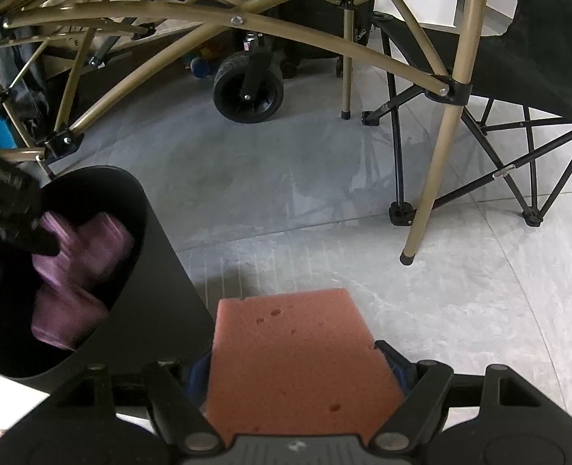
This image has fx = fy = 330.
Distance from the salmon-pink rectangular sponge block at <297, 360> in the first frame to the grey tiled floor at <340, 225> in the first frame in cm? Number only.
47.1
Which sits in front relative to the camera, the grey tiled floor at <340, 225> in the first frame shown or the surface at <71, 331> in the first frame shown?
surface at <71, 331> in the first frame shown
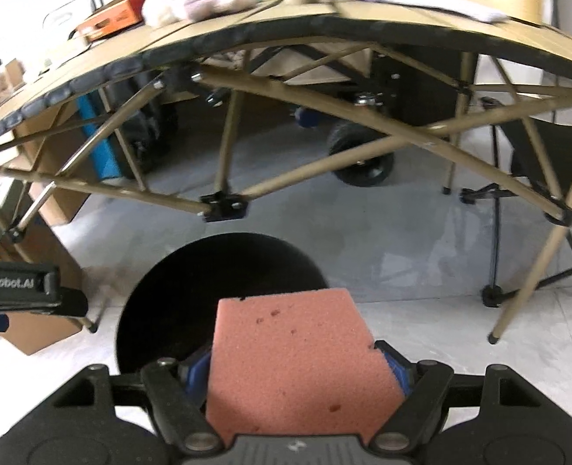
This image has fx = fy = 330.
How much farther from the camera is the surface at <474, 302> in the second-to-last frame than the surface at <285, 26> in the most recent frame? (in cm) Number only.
31.7
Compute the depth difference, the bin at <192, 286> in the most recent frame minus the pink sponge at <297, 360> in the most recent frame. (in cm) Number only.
27.7
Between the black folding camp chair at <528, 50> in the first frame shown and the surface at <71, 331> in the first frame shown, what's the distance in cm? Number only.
82.7
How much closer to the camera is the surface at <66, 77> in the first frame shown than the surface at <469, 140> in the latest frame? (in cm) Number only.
27.9
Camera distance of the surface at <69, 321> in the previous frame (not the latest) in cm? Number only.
21.7
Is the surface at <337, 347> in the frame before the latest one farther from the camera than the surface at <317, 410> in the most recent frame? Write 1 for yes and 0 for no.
1
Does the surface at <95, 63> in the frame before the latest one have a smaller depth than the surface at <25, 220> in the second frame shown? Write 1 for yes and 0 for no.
0
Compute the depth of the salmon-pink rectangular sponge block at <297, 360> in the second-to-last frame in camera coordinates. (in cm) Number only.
10.7
